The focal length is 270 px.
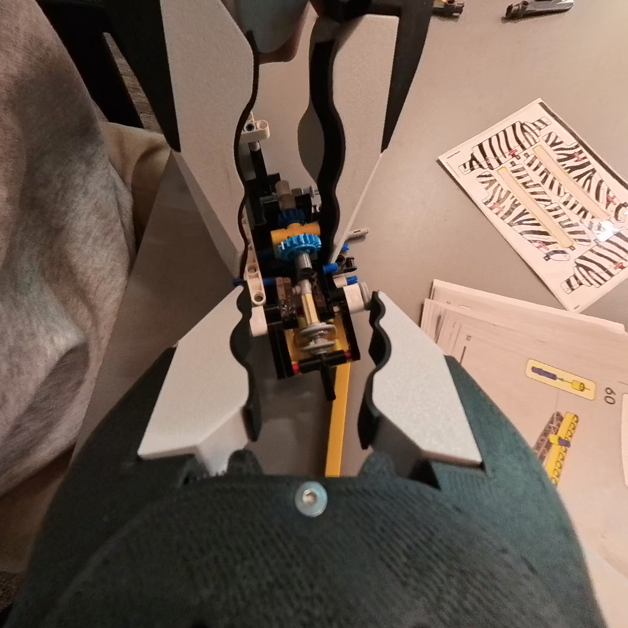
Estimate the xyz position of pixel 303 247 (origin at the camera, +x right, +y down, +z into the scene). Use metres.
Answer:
(-0.005, -0.031, 0.126)

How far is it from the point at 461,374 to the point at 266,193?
0.155 metres

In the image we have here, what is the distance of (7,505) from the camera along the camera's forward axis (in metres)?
0.185

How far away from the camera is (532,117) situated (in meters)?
0.212

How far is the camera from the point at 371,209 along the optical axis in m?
0.194

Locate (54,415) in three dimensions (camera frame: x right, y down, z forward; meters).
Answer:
(-0.174, 0.068, 0.178)

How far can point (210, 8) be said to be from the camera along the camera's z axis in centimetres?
7.2

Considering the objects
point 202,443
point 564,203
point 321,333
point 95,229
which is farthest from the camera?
point 564,203

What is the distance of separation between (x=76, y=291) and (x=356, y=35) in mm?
204

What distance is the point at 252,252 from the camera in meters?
0.143

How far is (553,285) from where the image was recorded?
0.184 m

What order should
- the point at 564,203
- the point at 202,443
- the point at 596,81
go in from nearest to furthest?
the point at 202,443, the point at 564,203, the point at 596,81

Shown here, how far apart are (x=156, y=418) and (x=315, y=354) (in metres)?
0.079

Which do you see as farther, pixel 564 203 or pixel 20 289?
pixel 564 203

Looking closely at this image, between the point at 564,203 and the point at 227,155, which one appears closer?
the point at 227,155

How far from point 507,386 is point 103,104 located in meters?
0.510

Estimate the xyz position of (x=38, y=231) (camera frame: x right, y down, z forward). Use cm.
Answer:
(-15.8, -4.7, 15.2)

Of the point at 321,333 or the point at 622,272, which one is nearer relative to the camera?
the point at 321,333

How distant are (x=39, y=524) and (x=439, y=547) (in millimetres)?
280

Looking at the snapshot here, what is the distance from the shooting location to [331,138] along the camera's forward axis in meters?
0.111

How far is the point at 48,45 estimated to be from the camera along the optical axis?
0.116m

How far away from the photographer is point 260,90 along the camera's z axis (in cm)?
21.4

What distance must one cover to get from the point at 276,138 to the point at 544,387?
0.829 ft
